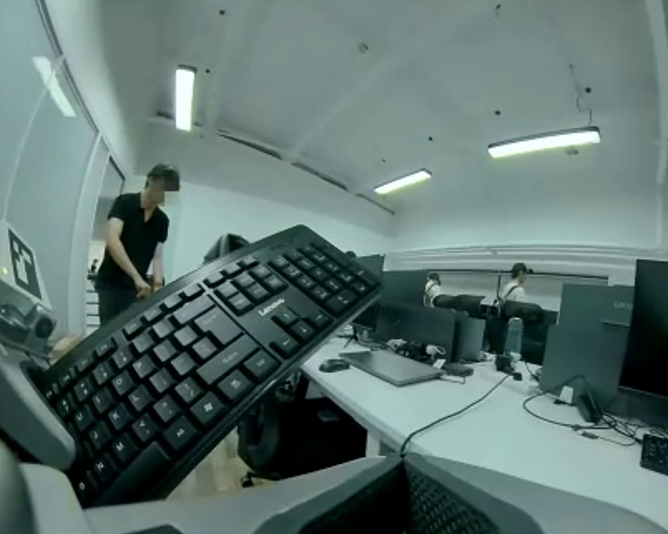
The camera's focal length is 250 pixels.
Does the keyboard at (201,346) fall at a range of less than 0.23 meters from the camera? Return a boolean. -> True
Where along the depth axis is the spot at (517,112), counting from the camera? In metres, please. -> 2.35
Based on this photo, what's the distance between the spot at (517,112) and the keyboard at (201,346)? In metres, please. -> 3.61
Estimate the distance that separates the spot at (248,140) and the spot at (594,173). In metres, please. -> 4.91
Tell me the distance from the viewpoint to the spot at (594,173). In metres, please. -> 2.14
Depth estimate for the spot at (597,182), please. In metres, please. -> 2.11
The spot at (461,386): less than 0.5 meters from camera? Return a boolean. -> False
